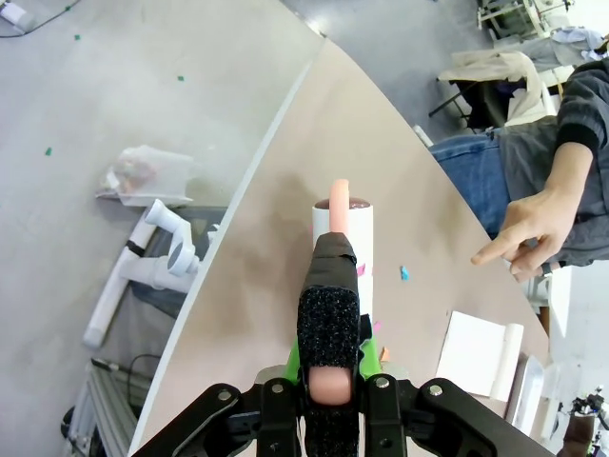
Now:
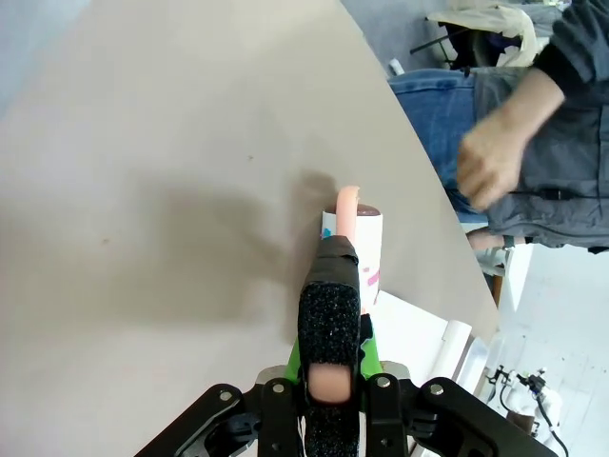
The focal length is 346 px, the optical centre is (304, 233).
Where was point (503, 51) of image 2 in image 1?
[512, 96]
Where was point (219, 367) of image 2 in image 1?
hidden
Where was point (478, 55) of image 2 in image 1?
[490, 105]
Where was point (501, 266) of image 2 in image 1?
[546, 299]
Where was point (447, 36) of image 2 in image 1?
[460, 93]
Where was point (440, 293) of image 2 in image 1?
[495, 317]
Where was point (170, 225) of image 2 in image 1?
hidden
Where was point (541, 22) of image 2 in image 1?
[541, 56]
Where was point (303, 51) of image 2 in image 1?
[390, 154]
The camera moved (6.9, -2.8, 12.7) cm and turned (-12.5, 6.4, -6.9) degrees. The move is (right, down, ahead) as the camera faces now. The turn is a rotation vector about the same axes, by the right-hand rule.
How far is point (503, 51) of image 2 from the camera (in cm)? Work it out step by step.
Same point in image 1: (512, 96)
Lens distortion: too large to triangulate
Depth ≈ 185.2 cm
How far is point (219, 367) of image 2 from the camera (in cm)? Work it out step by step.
Same point in image 1: hidden, so can't triangulate
Depth ≈ 21.4 cm
